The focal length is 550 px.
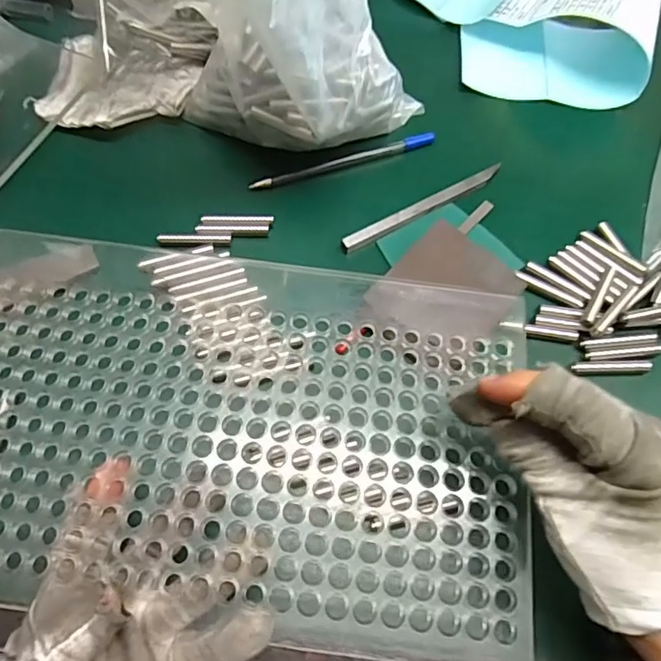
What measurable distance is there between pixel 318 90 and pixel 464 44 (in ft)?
0.69

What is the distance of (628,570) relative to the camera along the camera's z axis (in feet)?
0.67

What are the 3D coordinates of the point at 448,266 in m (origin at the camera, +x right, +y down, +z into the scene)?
(0.072, -0.039, 0.335)

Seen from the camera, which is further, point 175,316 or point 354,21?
point 354,21

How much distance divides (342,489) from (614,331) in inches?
7.65

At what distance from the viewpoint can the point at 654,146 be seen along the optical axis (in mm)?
420

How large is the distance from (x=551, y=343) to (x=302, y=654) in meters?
0.23

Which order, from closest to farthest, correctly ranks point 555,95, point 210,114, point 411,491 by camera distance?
point 411,491
point 210,114
point 555,95

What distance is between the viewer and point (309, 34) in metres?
0.31

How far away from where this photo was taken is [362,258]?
36.8cm

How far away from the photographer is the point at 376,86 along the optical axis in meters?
0.36

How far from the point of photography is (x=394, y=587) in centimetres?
29.8

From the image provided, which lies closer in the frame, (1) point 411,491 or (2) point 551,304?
(1) point 411,491

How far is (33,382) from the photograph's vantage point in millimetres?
277

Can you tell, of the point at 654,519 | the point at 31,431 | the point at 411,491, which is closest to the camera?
the point at 654,519

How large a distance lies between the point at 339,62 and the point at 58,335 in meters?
0.22

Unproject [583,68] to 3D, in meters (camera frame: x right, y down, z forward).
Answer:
(0.205, -0.211, 0.444)

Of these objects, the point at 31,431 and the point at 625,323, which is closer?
the point at 31,431

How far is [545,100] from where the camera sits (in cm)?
44.6

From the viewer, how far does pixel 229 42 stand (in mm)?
341

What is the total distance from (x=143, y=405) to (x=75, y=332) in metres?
0.06

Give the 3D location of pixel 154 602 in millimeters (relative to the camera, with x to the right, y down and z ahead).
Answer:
(-80, 123, 249)

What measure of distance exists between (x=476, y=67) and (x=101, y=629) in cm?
46.2
